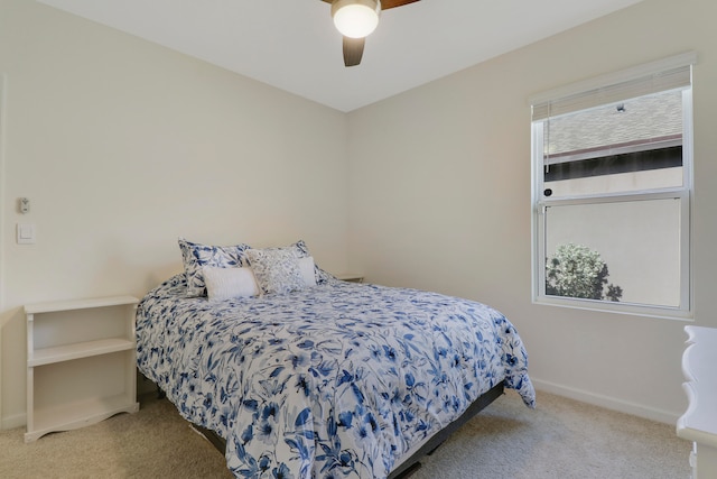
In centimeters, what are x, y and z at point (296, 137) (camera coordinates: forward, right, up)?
(362, -65, 106)

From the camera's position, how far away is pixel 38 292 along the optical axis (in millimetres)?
2201

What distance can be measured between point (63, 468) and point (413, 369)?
1.79 metres

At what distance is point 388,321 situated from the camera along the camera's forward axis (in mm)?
1675

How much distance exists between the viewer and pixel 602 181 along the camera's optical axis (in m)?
2.45

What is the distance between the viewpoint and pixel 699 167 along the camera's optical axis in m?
2.01

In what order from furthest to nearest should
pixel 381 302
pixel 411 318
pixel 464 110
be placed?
1. pixel 464 110
2. pixel 381 302
3. pixel 411 318

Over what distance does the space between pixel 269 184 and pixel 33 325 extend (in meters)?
1.99

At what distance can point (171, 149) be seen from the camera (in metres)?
2.76

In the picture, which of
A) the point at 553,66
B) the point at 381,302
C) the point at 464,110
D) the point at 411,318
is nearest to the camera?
the point at 411,318

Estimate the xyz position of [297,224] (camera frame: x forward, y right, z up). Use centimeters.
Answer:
(362, -63, 15)

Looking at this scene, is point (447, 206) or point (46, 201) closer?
point (46, 201)

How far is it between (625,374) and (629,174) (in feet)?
4.31

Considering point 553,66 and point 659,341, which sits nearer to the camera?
point 659,341

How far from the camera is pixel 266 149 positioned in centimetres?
336

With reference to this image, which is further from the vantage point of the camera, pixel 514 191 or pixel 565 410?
pixel 514 191

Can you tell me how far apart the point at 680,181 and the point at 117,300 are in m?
3.67

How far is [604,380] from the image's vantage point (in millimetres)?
2348

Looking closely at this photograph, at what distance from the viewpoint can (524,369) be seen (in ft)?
6.72

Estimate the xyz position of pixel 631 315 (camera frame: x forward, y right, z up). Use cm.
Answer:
(225, 177, -49)

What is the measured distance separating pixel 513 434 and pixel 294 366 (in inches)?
59.6

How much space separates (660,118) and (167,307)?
131 inches

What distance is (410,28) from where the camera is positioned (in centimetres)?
245
